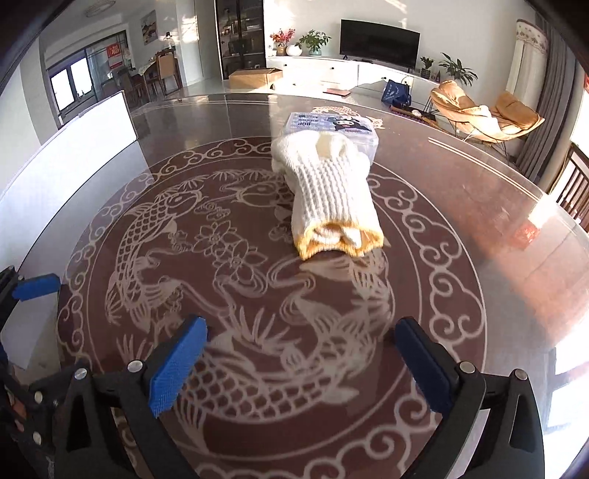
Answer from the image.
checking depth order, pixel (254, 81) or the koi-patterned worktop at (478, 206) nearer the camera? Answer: That's the koi-patterned worktop at (478, 206).
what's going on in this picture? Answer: a gripper with blue pads is over a shiny brown table with a fish design, where a white knitted item rests against a small package, with a living room behind.
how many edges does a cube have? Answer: twelve edges
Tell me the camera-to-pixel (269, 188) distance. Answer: Looks like 17.2 cm.
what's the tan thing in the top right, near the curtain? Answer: it's a tan lounge chair with thin metal legs.
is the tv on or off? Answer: it looks off
